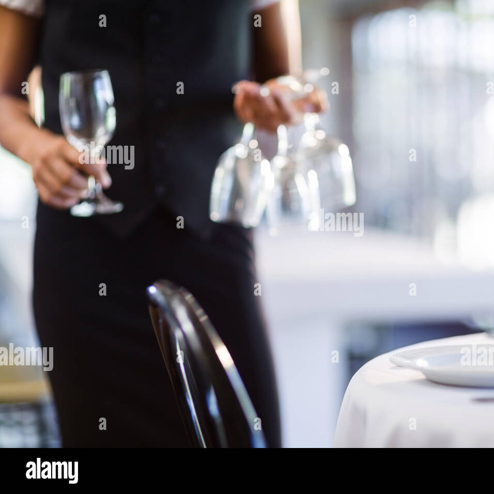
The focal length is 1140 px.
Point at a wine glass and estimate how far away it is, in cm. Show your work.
Pixel: (89, 127)
Edge pixels: (84, 71), (96, 214)
Size in the image = sqrt((96 - 84)**2 + (214 - 71)**2) = 144 px
Actual size ~ 21.8 cm
Distance = focal length * actual size / size in the image = 1140 * 21.8 / 144 = 172.6 cm
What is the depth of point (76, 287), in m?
1.836
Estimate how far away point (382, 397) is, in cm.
132.2
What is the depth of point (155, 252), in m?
1.849
